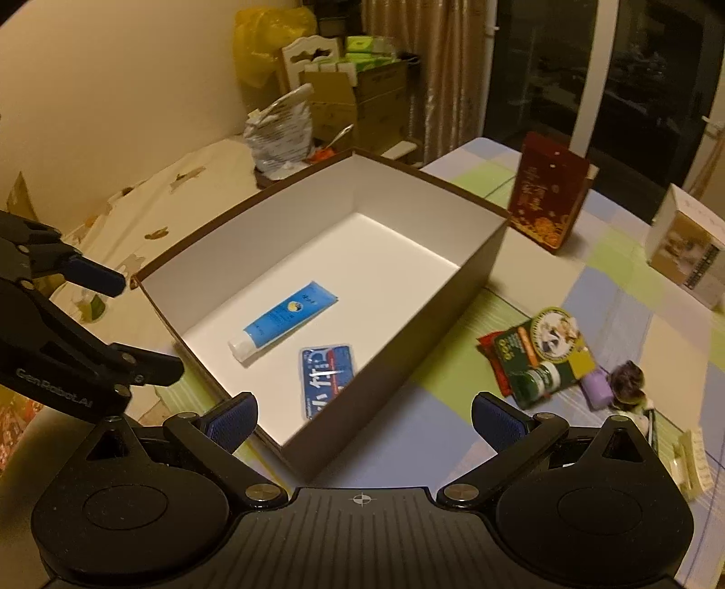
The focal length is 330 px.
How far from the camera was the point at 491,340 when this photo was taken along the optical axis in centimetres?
34.3

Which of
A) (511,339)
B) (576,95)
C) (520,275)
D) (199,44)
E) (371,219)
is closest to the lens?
(511,339)

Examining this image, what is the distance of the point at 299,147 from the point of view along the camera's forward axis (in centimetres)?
111.6

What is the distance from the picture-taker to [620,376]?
12.03 inches

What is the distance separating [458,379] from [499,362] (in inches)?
1.97

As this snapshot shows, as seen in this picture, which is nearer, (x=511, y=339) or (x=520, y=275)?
(x=511, y=339)

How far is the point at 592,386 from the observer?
0.310 metres

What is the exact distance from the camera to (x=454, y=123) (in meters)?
1.493

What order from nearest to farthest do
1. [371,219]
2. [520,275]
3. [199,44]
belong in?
[520,275]
[371,219]
[199,44]

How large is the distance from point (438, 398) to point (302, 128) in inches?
43.38

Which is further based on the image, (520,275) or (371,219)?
(371,219)

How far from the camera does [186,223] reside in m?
1.033

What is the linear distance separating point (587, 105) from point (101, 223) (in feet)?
7.581

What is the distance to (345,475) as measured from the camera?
0.955 feet

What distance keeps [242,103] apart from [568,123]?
2.634 meters

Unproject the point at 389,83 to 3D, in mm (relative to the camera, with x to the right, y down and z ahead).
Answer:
(130, -930, 1131)

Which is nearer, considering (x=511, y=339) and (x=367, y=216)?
(x=511, y=339)

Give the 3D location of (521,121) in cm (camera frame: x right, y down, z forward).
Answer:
(142.6, -165.9, 232.3)

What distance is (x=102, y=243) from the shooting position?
102.2 centimetres

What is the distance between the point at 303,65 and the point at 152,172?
2.813 ft

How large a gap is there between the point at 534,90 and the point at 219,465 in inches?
132.76

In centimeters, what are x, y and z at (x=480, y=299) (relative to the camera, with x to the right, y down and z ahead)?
(16.0, -1.8, 41.9)

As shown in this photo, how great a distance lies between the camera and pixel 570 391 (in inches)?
13.02
